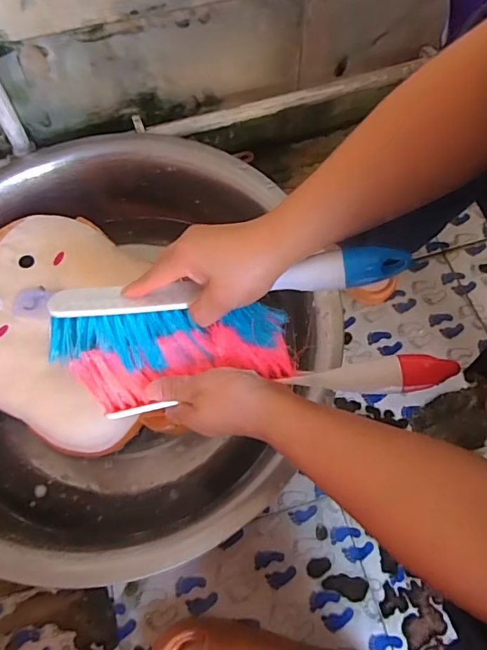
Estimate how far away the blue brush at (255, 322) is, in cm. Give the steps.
Edges: (50, 320), (407, 267)
Physical span across the view ≈ 30.4 cm
Span in the image = √((407 − 50)² + (320 − 267)²) = 361 px
Focal length ≈ 480 px
Depth = focal length × physical span ÷ span in the image = 480 × 30.4 ÷ 361 = 40.4 cm
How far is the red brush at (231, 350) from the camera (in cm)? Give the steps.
Edges: (93, 396), (456, 362)
Physical span across the view ≈ 30.4 cm
Span in the image = √((456 − 93)² + (396 − 362)²) = 365 px
Depth = focal length × physical span ÷ span in the image = 480 × 30.4 ÷ 365 = 40.0 cm
